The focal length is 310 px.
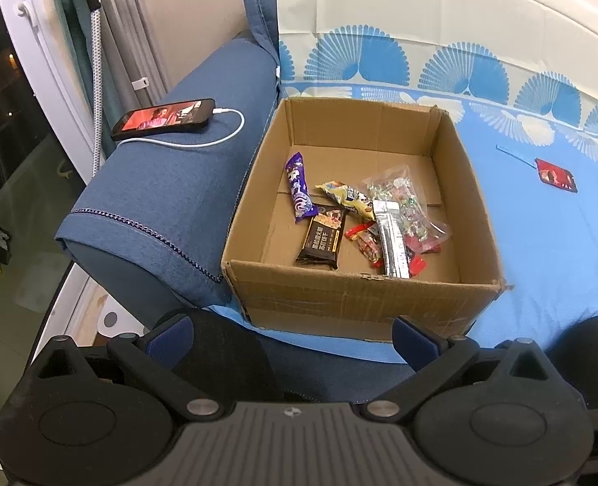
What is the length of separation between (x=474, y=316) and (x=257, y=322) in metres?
0.256

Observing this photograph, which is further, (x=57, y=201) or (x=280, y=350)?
(x=57, y=201)

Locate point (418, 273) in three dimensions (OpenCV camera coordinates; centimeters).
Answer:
(15.6, 4.0, 37.7)

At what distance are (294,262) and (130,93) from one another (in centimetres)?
75.6

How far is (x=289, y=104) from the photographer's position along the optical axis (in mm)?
491

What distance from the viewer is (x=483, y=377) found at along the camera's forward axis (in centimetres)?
7.8

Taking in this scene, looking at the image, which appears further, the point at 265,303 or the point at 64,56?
the point at 64,56

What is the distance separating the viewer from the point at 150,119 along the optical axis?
0.398 meters

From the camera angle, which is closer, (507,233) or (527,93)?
(507,233)

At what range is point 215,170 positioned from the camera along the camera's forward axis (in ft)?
1.311

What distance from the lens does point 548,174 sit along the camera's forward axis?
50.8cm

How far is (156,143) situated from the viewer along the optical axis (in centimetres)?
37.1

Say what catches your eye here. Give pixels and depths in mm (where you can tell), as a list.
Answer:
- open cardboard box [356,298]: 293 mm
- dark brown bar [321,238]: 400 mm
- phone [163,118]: 396 mm
- yellow pack [344,196]: 442 mm
- silver sachet [391,240]: 382 mm
- red packet [556,176]

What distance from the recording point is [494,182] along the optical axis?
1.671 ft

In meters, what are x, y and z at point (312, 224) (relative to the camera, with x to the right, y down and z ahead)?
(0.019, -0.026, 0.417)

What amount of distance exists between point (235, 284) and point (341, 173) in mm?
288

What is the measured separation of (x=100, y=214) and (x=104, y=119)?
25.76 inches

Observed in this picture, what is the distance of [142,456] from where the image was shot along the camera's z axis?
0.131 feet
